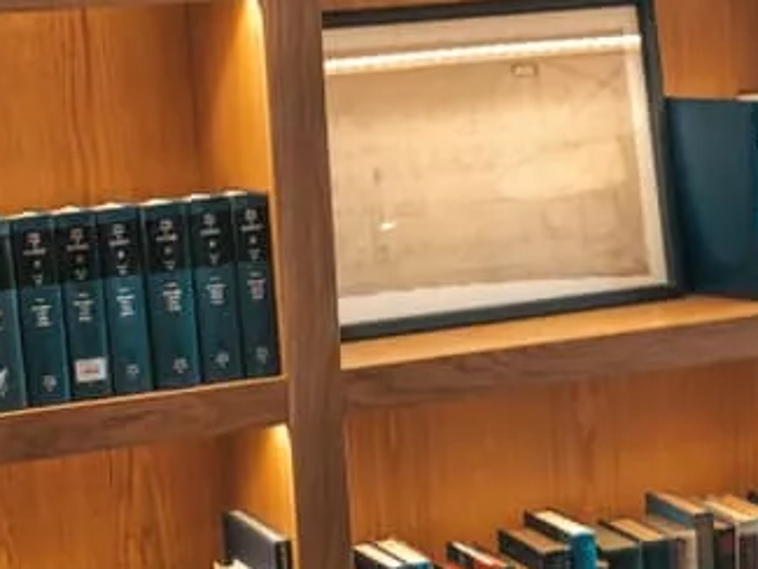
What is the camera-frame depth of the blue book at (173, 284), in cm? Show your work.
Edge pixels: (161, 201), (178, 389)
True size across the line of sight ≈ 21.7 cm
Apparent size = √((178 − 161)² + (389 − 201)²) = 189 px
Focal length ≈ 1740 px
Distance from the camera = focal length × true size ÷ apparent size = 1740 × 21.7 ÷ 189 = 199.8 cm
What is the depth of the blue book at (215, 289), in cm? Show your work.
Edge pixels: (206, 195), (224, 382)
True size across the line of sight ≈ 21.7 cm
Apparent size = √((224 − 206)² + (382 − 195)²) = 188 px
Distance from the camera = focal length × true size ÷ apparent size = 1740 × 21.7 ÷ 188 = 200.8 cm
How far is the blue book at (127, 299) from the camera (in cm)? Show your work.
Edge pixels: (116, 206), (132, 395)
True size across the line of sight ≈ 21.7 cm
Apparent size = √((132 − 116)² + (395 − 206)²) = 190 px
Distance from the camera = focal length × true size ÷ apparent size = 1740 × 21.7 ÷ 190 = 198.7 cm
